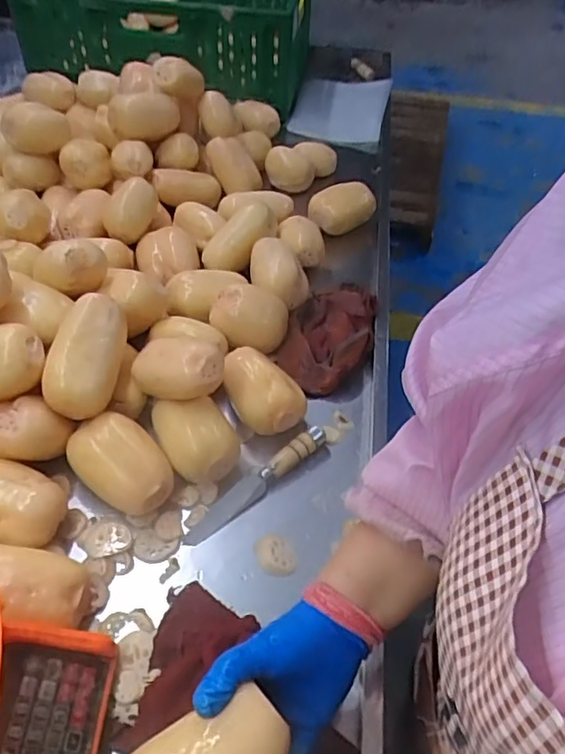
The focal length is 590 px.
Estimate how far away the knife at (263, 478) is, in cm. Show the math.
Edges: (182, 543), (325, 431)
Actual size across the line of sight ~ 21.4 cm
Size in pixels = sqrt((325 - 182)**2 + (543 - 431)**2) = 182 px
Depth = focal length * actual size / size in pixels = 590 * 21.4 / 182 = 69.4 cm
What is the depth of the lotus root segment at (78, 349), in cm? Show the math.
Edges: (101, 293), (68, 419)
Actual size across the line of sight ~ 14.9 cm
Size in pixels = sqrt((101 - 68)**2 + (419 - 293)**2) = 130 px
Depth = focal length * actual size / size in pixels = 590 * 14.9 / 130 = 67.6 cm
